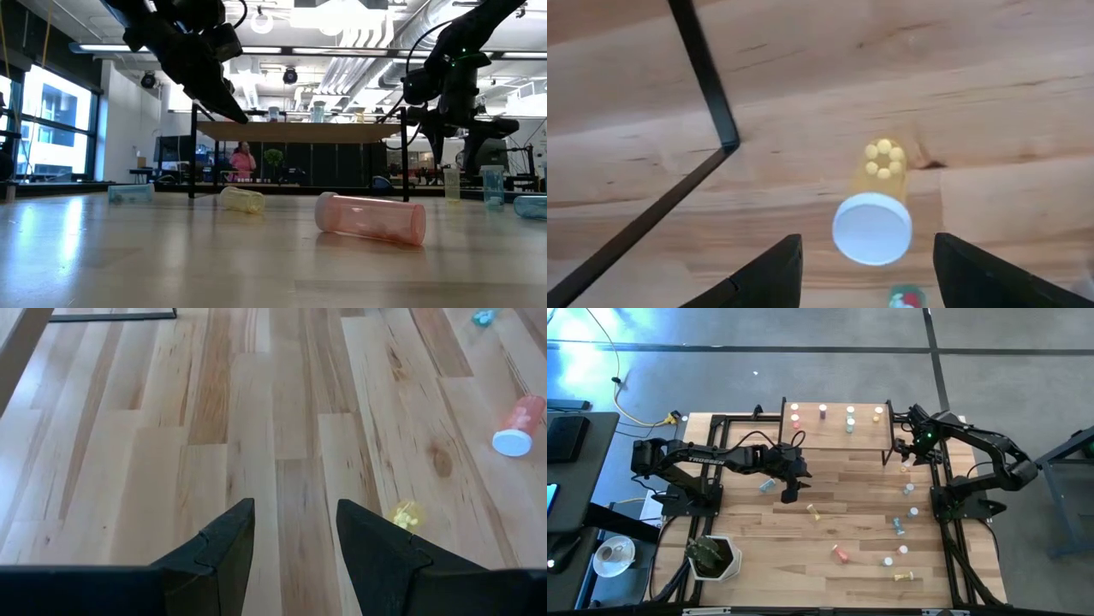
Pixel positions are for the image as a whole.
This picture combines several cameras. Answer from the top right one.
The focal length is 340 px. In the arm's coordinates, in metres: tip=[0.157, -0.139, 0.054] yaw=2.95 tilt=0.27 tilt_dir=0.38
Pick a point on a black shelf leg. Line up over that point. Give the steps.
Black shelf leg: pixel (704, 85)
Spot straight below the gripper: (877, 233)
Error right in the image ≈ -0.094 m
Error up in the image ≈ 0.034 m
Image right, in the arm's axes = (cos(yaw), sin(yaw)) = (cos(2.95), sin(2.95)) = (-0.982, 0.190)
Image up, in the arm's axes = (-sin(yaw), cos(yaw)) = (-0.190, -0.982)
Move = error right × image right + error up × image up = -0.094 × (-0.982, 0.190) + 0.034 × (-0.190, -0.982) = (0.086, -0.051) m
Goal = tip + move = (0.157, -0.139) + (0.086, -0.051) = (0.243, -0.190) m
Distance to move = √(0.086² + (-0.051)²) = 0.100 m
Lined up before moving (within 0.02 m)? 0.100 ≥ 0.02, so no
